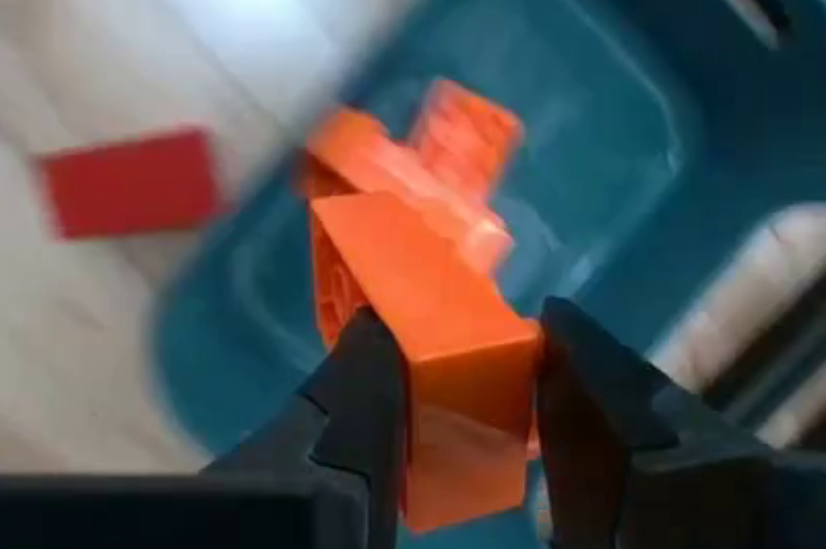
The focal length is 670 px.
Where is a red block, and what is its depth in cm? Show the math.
Location: (135, 186)
Edges: (123, 143), (140, 232)
Apparent size = √((140 - 123)² + (232 - 143)²) = 91 px
Actual size ≈ 3.0 cm
Depth = focal length · actual size / apparent size = 670 · 3.0 / 91 = 22.1 cm
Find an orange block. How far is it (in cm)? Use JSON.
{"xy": [469, 345], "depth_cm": 9.3}
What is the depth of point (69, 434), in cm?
24.2
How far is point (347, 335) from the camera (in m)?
0.092
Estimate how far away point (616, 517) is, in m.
0.065
